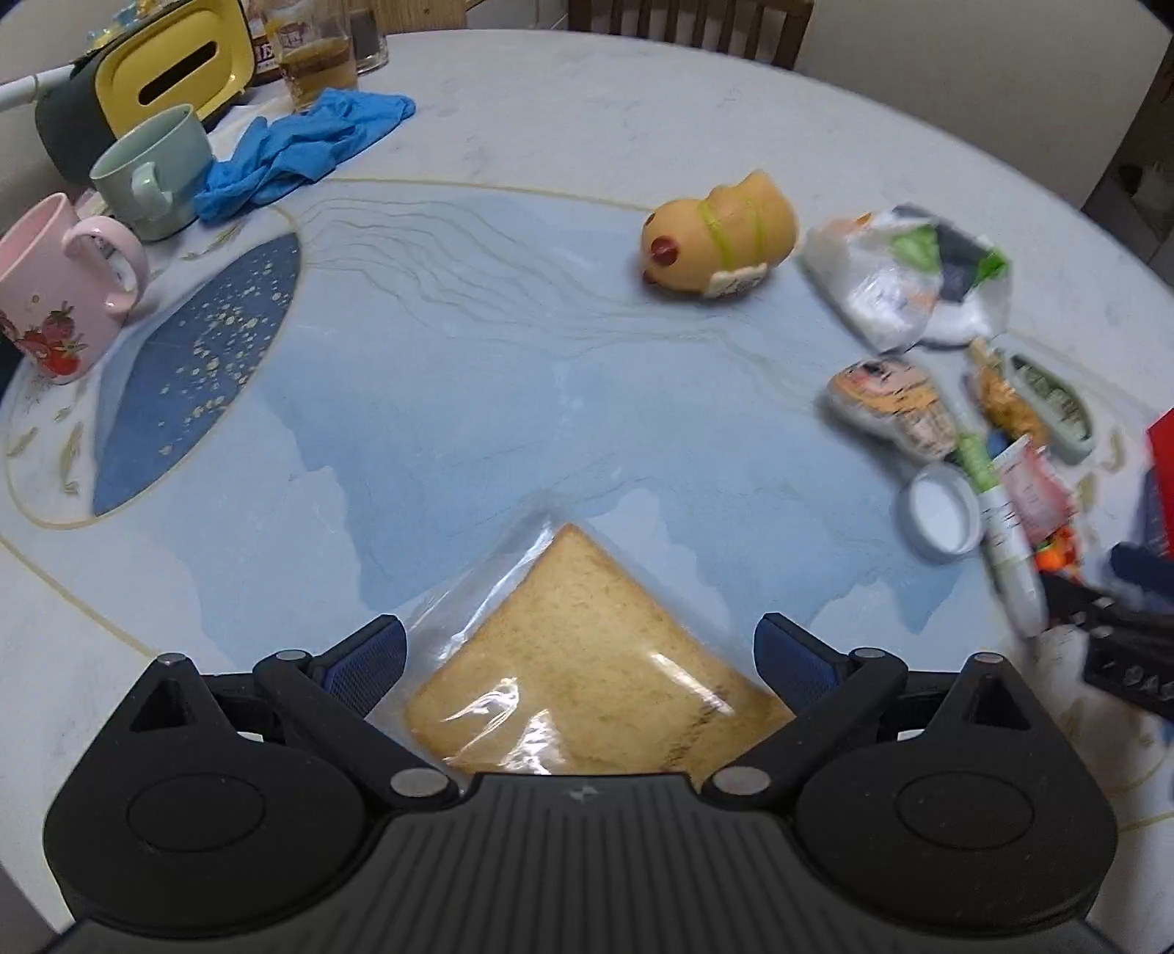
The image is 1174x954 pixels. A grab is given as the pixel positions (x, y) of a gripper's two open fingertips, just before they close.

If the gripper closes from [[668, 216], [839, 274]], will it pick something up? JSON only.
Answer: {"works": false, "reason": "blocked"}

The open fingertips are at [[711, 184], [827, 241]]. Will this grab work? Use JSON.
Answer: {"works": false, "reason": "slips"}

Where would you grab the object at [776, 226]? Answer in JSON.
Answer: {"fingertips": [[622, 233], [798, 250]]}

